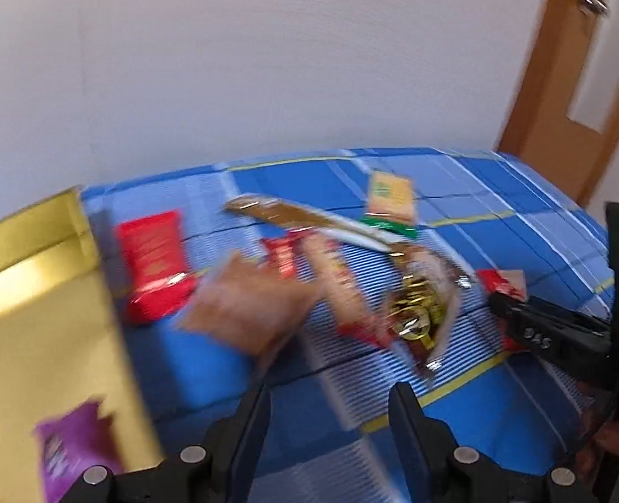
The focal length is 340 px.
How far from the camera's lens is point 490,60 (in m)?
0.504

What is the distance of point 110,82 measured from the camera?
0.993 feet

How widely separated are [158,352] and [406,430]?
172mm

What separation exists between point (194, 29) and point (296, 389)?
38.1 cm

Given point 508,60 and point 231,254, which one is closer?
point 231,254

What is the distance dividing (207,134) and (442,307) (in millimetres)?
346

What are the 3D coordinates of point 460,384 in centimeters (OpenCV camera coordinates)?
(10.4, 8.9, 20.2)

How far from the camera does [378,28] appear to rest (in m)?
0.398

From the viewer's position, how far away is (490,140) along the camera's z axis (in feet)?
2.142

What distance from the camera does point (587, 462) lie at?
0.125 m

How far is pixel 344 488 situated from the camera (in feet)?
0.479

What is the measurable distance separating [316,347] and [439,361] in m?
0.083

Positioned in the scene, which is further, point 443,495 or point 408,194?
point 408,194

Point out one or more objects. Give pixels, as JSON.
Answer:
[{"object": "gold box", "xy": [6, 301]}]

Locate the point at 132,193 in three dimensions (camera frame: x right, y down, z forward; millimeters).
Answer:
(-192, -68, 331)

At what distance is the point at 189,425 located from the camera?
165 millimetres

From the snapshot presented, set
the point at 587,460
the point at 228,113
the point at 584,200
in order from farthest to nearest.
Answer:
the point at 584,200, the point at 228,113, the point at 587,460

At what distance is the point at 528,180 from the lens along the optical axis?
520 mm
